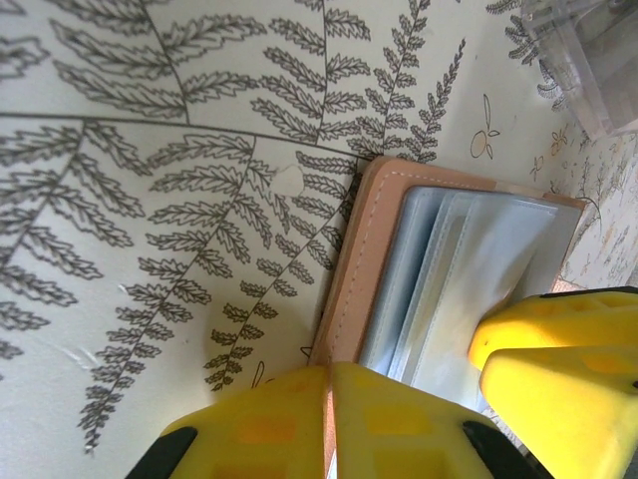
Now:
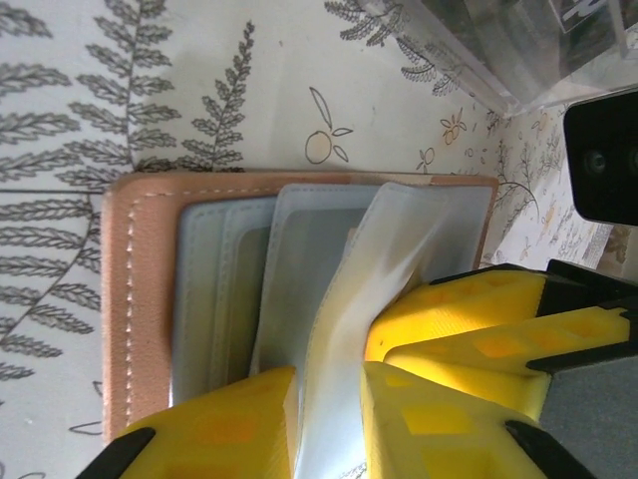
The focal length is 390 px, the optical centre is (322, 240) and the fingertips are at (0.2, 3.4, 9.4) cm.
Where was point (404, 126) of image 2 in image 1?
[530, 134]
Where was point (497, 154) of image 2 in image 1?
[582, 169]
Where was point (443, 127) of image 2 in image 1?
[552, 139]
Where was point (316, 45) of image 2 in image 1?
[494, 60]
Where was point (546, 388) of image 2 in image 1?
out of view
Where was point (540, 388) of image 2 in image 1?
out of view
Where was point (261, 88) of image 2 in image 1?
[458, 90]
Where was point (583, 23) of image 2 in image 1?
out of view
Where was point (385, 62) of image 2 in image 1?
[529, 79]
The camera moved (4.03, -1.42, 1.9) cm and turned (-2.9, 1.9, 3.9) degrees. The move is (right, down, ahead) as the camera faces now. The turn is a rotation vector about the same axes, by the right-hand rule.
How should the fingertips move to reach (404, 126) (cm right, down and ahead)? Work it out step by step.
In image 1: (530, 134)
Lens distortion: small
Without the rotation = (530, 134) rotated by (2.9, -1.9, -3.9) degrees = (509, 101)
Disparity in x = 509 - 404 = 105 px
Pixels from centre = 509 - 322 = 187 px
Depth = (focal length * move right - pixels from centre * move ahead) / disparity = (390 * 4.03 - 187 * 1.9) / 105 = (1571.7 - 355.3) / 105 = 1216.4 / 105 = 11.6 cm
Right of the camera = (x - centre x) * depth / focal length = (404 - 322) * 11.6 / 390 = 2.4 cm
Down from the camera = (y - centre y) * depth / focal length = (126 - 240) * 11.6 / 390 = -3.4 cm
From the fingertips = (right, down, depth) - fingertips = (2.4, -3.4, 11.6) - (0.2, 3.4, 9.4) = (2.2, -6.8, 2.2) cm
If I closed now, would that point be between the fingertips? no
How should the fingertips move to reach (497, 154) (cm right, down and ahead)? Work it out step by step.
In image 1: (582, 169)
Lens distortion: small
Without the rotation = (582, 169) rotated by (2.9, -1.9, -3.9) degrees = (561, 133)
Disparity in x = 561 - 497 = 64 px
Pixels from centre = 561 - 322 = 239 px
Depth = (focal length * move right - pixels from centre * move ahead) / disparity = (390 * 4.03 - 239 * 1.9) / 64 = (1571.7 - 454.1) / 64 = 1117.6 / 64 = 17.5 cm
Right of the camera ~ 8.0 cm
Down from the camera ~ -3.9 cm
From the fingertips = (right, down, depth) - fingertips = (8.0, -3.9, 17.5) - (0.2, 3.4, 9.4) = (7.8, -7.3, 8.1) cm
If I closed now, would that point be between the fingertips? no
